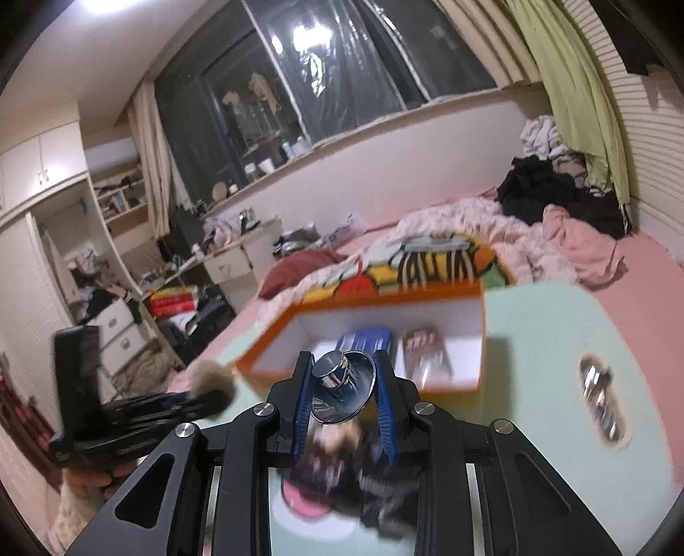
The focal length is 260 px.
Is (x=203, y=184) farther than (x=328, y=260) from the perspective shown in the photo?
Yes

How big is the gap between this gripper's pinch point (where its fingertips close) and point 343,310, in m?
0.177

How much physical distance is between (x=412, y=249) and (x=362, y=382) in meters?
0.312

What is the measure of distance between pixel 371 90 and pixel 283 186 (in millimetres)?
820

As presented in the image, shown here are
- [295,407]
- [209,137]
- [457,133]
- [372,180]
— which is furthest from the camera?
[209,137]

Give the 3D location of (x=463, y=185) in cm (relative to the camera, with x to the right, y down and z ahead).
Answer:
(64.3, -55.1, 120.4)

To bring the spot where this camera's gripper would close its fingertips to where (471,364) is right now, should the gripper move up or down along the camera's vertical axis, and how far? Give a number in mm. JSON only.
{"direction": "down", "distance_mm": 33}

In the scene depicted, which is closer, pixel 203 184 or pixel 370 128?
pixel 370 128

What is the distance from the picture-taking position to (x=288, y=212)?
5.453 feet

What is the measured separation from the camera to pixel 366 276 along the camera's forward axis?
401 millimetres

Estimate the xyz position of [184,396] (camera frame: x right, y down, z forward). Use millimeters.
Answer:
(-123, 83, 168)

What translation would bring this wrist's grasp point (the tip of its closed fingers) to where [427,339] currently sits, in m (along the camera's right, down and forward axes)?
(0.084, 0.013, 0.119)

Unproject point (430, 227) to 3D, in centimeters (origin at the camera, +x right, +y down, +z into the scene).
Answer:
(30.7, -21.7, 85.1)

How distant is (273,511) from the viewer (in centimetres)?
15.4

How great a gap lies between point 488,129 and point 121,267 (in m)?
2.469

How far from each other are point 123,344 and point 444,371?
2.019 m

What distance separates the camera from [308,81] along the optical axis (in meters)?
1.228

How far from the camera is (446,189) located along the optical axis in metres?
1.251

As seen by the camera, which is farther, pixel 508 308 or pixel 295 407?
pixel 508 308

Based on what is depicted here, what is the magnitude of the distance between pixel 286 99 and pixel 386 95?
28.53 inches

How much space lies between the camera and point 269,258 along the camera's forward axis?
5.184ft

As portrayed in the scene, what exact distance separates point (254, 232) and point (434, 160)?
111.1cm

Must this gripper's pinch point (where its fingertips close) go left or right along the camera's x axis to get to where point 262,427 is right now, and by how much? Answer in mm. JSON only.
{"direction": "left", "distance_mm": 25}

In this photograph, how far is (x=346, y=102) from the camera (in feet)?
4.047

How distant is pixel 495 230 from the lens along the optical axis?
0.595m

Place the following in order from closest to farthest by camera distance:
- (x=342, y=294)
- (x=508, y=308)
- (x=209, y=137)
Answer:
(x=508, y=308), (x=342, y=294), (x=209, y=137)

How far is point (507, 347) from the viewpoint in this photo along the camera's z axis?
21.9 centimetres
